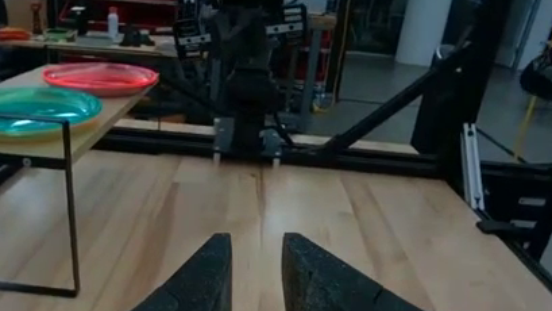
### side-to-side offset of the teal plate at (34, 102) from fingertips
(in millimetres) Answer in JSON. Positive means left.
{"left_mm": 219}

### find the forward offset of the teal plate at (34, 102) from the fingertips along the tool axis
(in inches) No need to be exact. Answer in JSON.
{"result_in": 15}

